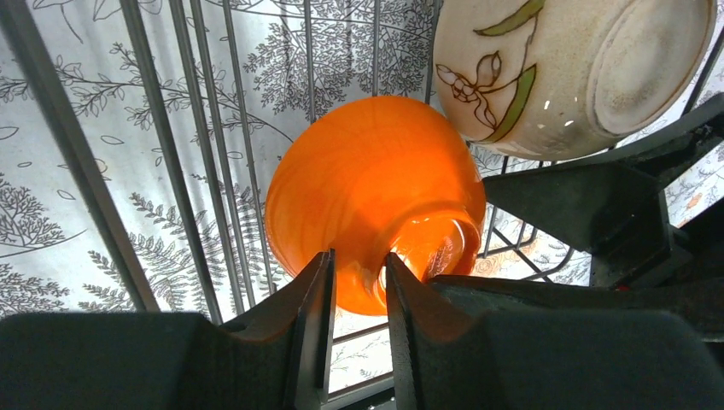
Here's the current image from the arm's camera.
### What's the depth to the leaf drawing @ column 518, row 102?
approx. 0.149 m

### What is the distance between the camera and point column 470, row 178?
approx. 0.167 m

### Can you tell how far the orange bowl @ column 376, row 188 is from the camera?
approx. 0.146 m

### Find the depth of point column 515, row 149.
approx. 0.166 m

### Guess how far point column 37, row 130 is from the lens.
approx. 0.147 m

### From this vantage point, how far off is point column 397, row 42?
approx. 0.188 m

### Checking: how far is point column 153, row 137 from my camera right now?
approx. 0.165 m

